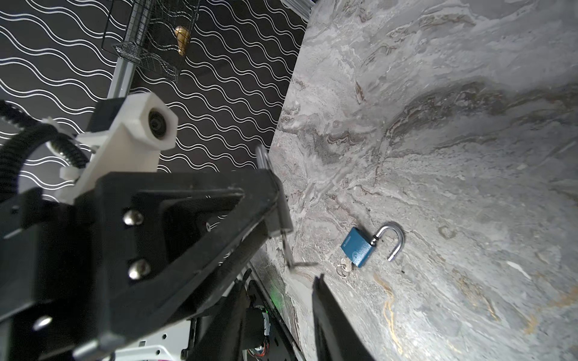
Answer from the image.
> For the next grasp on the blue padlock, shift left or shift right?
right
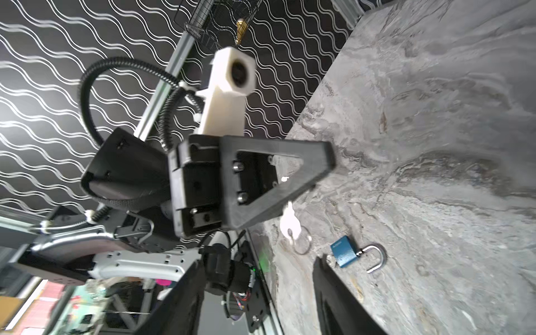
> For the next grasp on the blue padlock @ column 345, row 254, shift left or shift right?
right
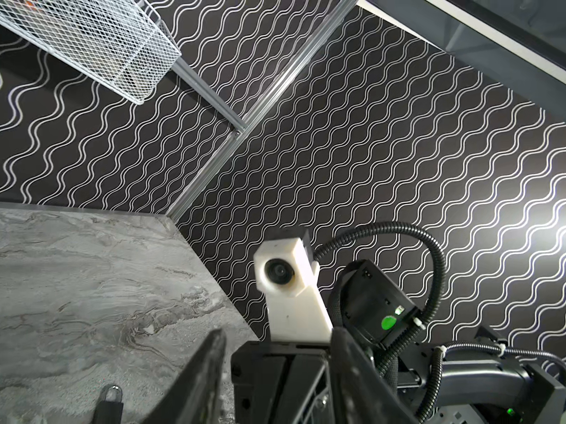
> For the next grasp on the small black padlock, shift left or shift right?
left
